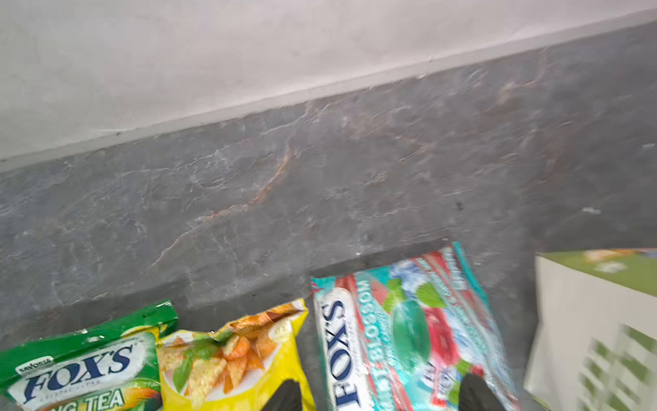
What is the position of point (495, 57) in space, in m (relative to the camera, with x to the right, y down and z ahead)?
(0.214, -0.176, 0.387)

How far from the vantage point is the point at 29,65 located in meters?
0.372

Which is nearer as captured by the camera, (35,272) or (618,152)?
(618,152)

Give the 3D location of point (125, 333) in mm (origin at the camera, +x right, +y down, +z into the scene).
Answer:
(-164, 100, 296)

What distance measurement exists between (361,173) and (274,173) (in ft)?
0.313

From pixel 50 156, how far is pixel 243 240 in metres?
0.267

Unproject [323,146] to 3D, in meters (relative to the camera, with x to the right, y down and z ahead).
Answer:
(-0.003, -0.063, 0.374)

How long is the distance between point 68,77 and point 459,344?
45.5cm

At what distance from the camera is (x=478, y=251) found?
0.293 meters

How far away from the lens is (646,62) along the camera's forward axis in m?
0.344

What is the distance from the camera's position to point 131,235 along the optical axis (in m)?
0.370

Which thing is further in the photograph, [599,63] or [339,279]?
[599,63]

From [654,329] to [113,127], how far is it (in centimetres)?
52.4

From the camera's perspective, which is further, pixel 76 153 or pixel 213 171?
pixel 76 153

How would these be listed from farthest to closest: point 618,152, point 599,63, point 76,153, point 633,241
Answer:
1. point 76,153
2. point 599,63
3. point 618,152
4. point 633,241

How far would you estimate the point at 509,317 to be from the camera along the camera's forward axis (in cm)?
26.4

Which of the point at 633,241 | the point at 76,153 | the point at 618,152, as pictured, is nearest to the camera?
the point at 633,241

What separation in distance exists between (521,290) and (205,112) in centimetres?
39.9

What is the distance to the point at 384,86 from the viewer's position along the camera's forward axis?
396 mm

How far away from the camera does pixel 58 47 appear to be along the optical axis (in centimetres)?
36.0

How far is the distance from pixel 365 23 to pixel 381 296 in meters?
0.283

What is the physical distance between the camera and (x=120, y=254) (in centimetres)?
36.4

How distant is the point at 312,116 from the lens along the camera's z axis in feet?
1.293
